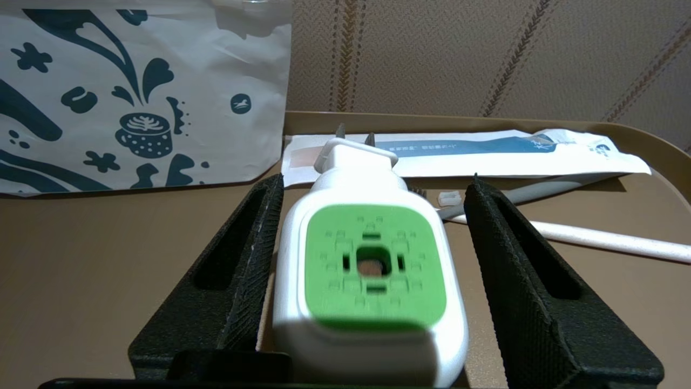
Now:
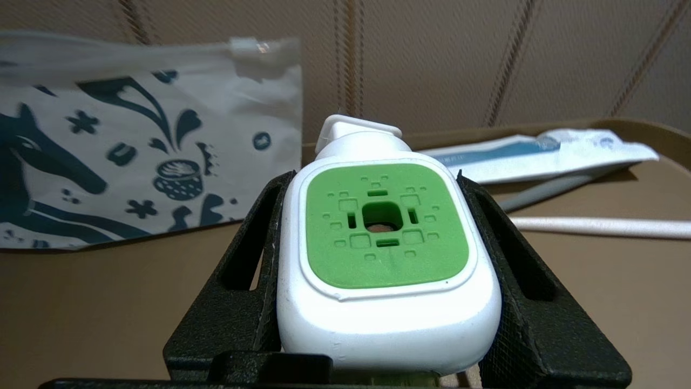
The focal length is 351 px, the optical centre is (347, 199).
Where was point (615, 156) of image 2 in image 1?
[609, 165]
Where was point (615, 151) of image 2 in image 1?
[610, 159]
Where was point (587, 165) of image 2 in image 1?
[579, 171]
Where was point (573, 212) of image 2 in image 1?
[557, 217]
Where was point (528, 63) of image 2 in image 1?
[538, 52]
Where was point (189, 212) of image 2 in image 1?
[155, 170]
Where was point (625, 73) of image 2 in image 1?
[634, 77]
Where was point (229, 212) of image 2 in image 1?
[199, 175]
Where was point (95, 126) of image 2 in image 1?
[48, 65]
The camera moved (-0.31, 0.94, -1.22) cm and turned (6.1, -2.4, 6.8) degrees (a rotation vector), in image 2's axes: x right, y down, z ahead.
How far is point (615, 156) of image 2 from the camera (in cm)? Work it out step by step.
Match in image 1: (609, 165)
Lens distortion: small
Without the rotation = (609, 165) rotated by (-6.1, 2.4, -6.8) degrees = (626, 170)
Parallax in y = 170 - 156 = 14 px
Pixels from centre = 170 - 199 = -29 px
Depth = (focal length * move down - pixels from centre * move ahead) / parallax = (351 * 0.94 - (-29) * (-1.22)) / 14 = (329.94 - 35.38) / 14 = 294.56 / 14 = 21.0 cm
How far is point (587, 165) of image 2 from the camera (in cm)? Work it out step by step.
Match in image 1: (579, 171)
Lens distortion: small
Without the rotation = (579, 171) rotated by (-6.1, 2.4, -6.8) degrees = (596, 179)
Parallax in y = 179 - 165 = 14 px
Pixels from centre = 179 - 199 = -20 px
Depth = (focal length * move down - pixels from centre * move ahead) / parallax = (351 * 0.94 - (-20) * (-1.22)) / 14 = (329.94 - 24.4) / 14 = 305.54 / 14 = 21.8 cm
